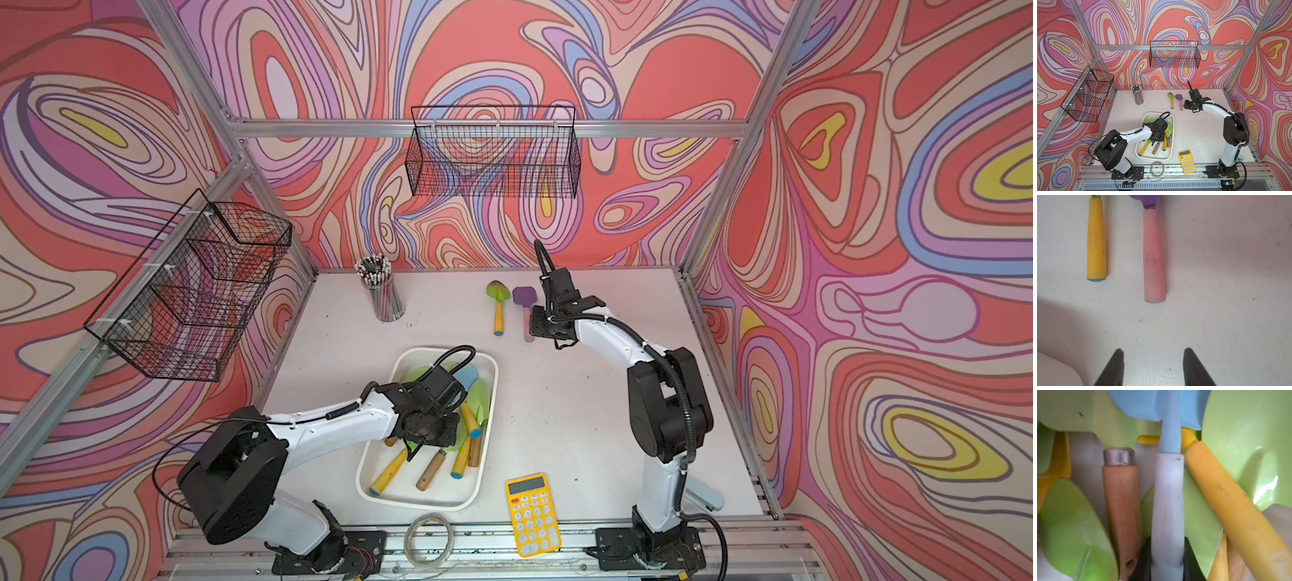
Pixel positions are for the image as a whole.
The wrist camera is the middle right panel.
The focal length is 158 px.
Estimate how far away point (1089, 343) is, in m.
0.22
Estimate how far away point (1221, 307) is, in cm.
17.8
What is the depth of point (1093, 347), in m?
0.22
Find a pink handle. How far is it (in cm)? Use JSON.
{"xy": [1154, 254], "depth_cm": 18.1}
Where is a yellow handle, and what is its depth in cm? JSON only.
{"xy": [1095, 237], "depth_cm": 20.8}
